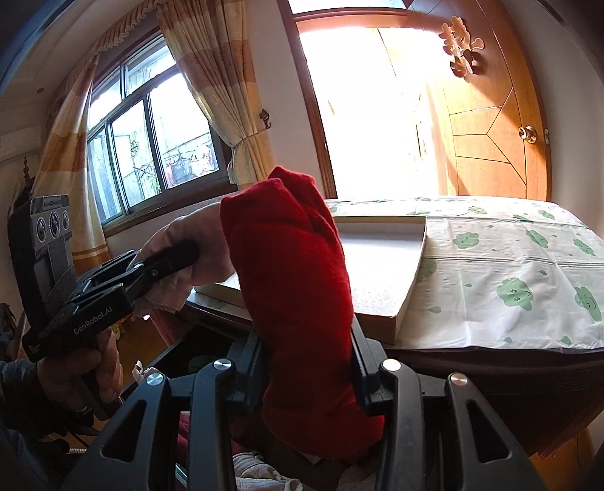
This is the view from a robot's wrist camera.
(1) Let me know the depth of the spot at pixel 441,402. Roughly is fine.
Solution: 6 centimeters
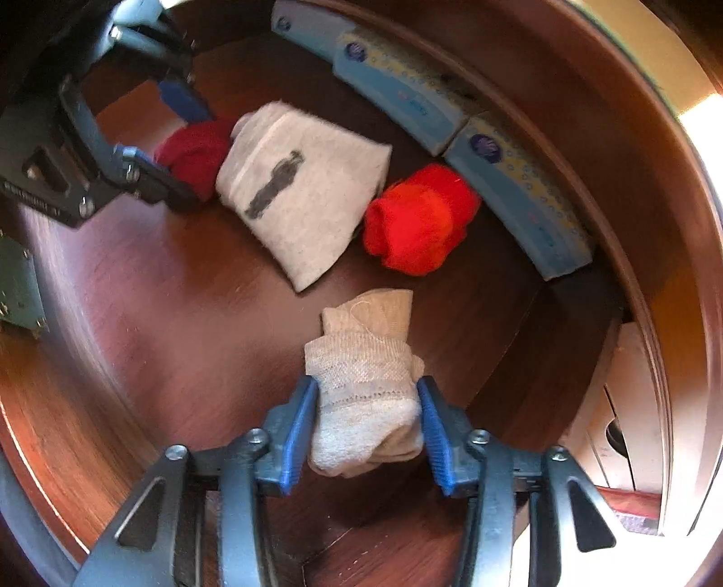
(2) Let me know the depth of the spot at pixel 462,465. Roughly is fine.
Solution: 6 centimeters
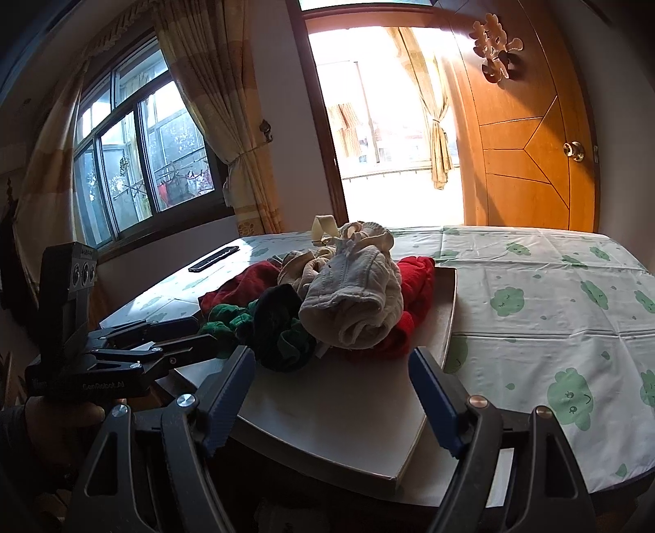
(3) Let me know the depth of the spot at pixel 504,270. Roughly is fine.
Solution: 32 centimeters
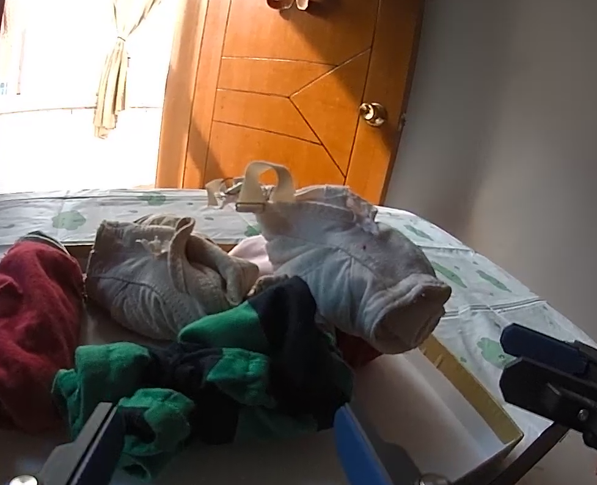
(4) Let me know the depth of the spot at pixel 137,94. Roughly is fine.
Solution: 253 centimeters
